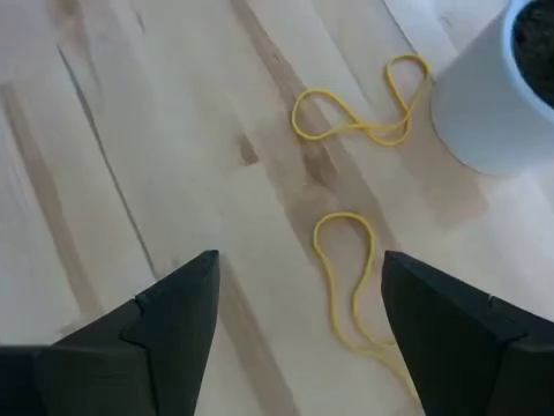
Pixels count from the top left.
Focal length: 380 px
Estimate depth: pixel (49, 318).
Approx. 20.5 centimetres
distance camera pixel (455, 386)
Approx. 7.3 centimetres
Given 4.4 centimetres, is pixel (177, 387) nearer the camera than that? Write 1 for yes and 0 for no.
0
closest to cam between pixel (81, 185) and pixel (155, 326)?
Pixel (155, 326)
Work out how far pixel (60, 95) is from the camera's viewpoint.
Approx. 23.4 centimetres
